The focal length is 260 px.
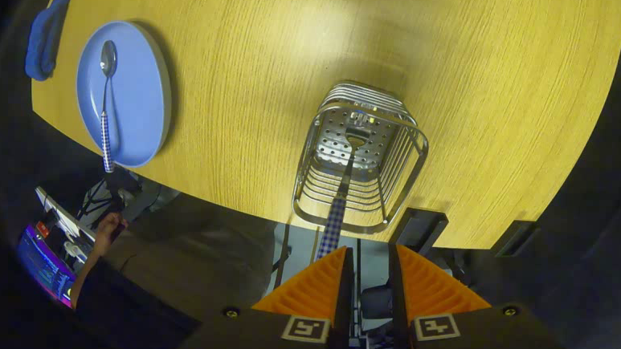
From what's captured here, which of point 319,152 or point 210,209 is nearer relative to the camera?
point 319,152

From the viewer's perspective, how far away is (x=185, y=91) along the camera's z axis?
0.267 meters

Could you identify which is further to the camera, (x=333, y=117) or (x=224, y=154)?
(x=224, y=154)

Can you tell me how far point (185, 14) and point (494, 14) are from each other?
1.067ft

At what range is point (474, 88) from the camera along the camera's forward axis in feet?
0.687

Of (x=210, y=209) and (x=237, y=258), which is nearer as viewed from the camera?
(x=237, y=258)

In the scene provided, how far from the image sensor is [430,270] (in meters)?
0.108

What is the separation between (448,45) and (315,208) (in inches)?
10.30

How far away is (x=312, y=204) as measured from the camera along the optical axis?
12.79 inches

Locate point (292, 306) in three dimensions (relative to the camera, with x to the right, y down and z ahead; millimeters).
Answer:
(-10, 60, 94)

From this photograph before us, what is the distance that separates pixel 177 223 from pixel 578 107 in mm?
742

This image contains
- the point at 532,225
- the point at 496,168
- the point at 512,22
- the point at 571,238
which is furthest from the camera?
the point at 571,238

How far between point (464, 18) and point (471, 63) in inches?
2.09

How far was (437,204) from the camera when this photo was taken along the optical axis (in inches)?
11.69

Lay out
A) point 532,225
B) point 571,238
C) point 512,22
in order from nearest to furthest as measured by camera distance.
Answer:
1. point 512,22
2. point 532,225
3. point 571,238

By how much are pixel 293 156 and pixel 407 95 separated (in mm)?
141

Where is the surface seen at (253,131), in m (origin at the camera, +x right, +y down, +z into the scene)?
(-0.064, -0.051, 0.281)

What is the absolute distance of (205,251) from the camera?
0.469 metres

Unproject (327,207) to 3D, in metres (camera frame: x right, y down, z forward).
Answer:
(0.020, 0.047, 0.326)

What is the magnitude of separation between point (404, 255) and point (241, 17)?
268 millimetres

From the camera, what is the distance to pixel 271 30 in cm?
21.5

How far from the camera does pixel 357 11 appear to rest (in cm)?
19.1

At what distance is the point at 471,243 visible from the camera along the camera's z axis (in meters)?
0.335
